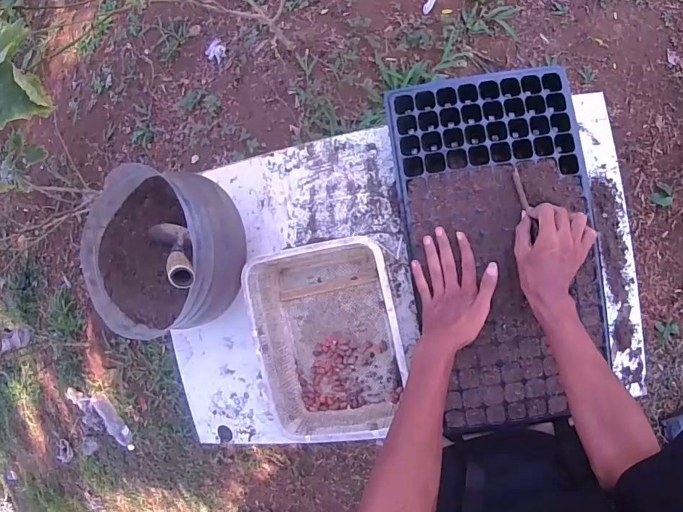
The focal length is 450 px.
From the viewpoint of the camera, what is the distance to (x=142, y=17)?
1624 millimetres

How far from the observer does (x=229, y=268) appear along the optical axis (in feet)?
2.15

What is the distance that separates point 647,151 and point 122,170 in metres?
1.43

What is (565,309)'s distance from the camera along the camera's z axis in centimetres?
48.9

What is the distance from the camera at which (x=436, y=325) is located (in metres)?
0.56

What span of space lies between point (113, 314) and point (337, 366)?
0.37 m

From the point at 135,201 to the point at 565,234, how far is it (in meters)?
0.64

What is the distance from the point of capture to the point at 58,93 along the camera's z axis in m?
1.95

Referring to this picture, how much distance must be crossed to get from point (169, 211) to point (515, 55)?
1173mm

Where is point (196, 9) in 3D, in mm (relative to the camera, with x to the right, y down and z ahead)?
(-678, -1025, 1630)

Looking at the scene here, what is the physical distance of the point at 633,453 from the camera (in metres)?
0.32

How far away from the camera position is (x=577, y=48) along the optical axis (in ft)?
3.94

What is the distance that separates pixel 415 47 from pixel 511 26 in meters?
0.33

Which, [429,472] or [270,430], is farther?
[270,430]

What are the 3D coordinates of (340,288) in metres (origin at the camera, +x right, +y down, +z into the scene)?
(-0.002, 0.050, 0.699)

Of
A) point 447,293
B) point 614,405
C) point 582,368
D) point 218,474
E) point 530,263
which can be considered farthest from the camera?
point 218,474

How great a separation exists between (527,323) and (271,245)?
423mm

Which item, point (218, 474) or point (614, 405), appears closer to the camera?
point (614, 405)

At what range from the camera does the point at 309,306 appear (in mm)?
723

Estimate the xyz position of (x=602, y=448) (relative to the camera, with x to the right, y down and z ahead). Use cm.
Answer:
(25.4, 20.1, 36.3)

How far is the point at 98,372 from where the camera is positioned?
6.215 ft

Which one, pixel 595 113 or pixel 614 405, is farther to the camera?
pixel 595 113

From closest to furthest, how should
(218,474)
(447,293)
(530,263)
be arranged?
(530,263) → (447,293) → (218,474)
